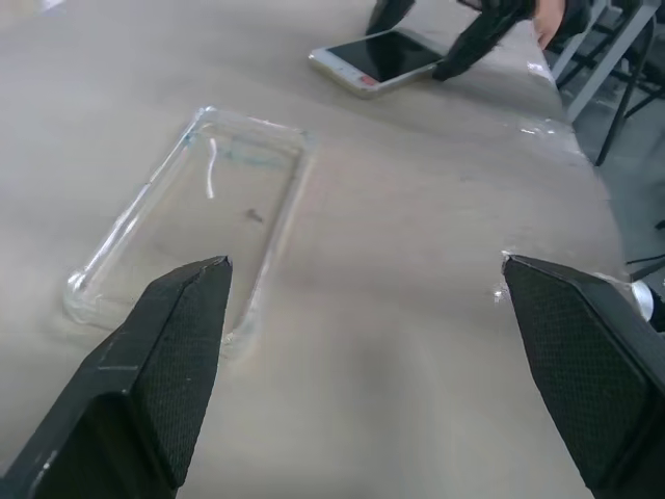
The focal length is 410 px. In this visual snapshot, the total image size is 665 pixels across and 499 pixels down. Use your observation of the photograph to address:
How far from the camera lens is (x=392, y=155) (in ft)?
0.704

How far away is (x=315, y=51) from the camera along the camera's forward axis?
0.873ft

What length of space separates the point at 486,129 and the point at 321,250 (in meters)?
0.155

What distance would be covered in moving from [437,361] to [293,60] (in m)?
0.209

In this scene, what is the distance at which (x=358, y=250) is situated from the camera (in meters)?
0.166

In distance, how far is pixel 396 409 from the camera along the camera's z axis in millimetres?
124

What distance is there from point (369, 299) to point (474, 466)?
0.062m

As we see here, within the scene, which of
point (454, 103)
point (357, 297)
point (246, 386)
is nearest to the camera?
point (246, 386)

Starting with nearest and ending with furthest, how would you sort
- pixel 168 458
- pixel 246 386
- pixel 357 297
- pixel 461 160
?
1. pixel 168 458
2. pixel 246 386
3. pixel 357 297
4. pixel 461 160

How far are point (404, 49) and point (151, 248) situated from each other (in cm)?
23.8

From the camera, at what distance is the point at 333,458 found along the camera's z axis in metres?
0.112

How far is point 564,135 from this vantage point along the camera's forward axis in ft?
0.890

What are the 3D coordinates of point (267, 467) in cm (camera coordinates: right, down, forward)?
(-1.7, 5.7, 10.6)

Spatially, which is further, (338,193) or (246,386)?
(338,193)

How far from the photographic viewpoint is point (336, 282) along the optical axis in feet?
0.503

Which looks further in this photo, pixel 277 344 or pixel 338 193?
pixel 338 193

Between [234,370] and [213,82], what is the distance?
0.169m

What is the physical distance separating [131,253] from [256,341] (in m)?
0.056

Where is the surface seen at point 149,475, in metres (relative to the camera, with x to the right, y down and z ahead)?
(-0.028, 0.035, 0.062)

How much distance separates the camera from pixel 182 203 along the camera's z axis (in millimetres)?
164

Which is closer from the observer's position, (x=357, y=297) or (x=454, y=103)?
(x=357, y=297)

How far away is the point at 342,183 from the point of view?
0.191m

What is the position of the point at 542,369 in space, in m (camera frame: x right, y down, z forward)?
(0.043, 0.024, 0.083)
